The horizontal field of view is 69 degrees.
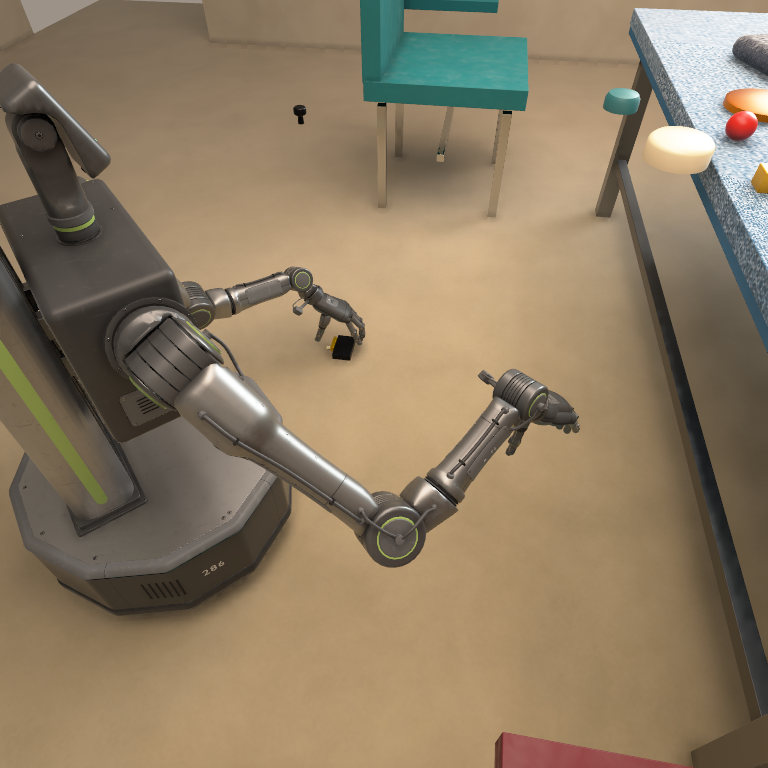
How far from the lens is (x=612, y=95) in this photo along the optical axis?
1311mm

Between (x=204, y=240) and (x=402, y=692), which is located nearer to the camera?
(x=402, y=692)

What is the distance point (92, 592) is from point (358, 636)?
0.56 meters

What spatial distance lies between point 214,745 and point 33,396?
750mm

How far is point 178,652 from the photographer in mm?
1202

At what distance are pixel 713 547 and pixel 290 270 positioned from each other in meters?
1.26

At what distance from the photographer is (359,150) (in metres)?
2.85

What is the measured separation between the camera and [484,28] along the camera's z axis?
145.59 inches

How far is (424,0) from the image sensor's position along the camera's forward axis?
2.34 metres

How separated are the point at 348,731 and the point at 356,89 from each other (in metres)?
3.40

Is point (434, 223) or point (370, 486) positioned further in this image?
point (434, 223)

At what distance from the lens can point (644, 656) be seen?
119.4 cm

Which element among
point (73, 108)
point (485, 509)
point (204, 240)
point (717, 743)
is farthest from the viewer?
point (73, 108)

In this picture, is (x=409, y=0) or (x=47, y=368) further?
(x=409, y=0)

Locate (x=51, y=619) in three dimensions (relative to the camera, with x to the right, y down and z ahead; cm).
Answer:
(-74.6, 52.8, 125.1)

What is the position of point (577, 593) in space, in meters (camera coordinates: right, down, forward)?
(0.447, 0.484, 1.288)

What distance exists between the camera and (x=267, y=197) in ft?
8.28

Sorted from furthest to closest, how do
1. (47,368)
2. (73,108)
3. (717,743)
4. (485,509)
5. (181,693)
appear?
(73,108) → (485,509) → (181,693) → (717,743) → (47,368)

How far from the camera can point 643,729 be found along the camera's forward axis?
43.40 inches

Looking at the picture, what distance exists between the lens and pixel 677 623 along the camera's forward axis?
1241 millimetres

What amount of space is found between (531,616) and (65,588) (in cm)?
103.5

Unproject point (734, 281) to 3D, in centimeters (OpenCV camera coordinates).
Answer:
(131.5, -38.5, 209.1)

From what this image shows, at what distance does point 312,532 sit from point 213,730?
0.46 m
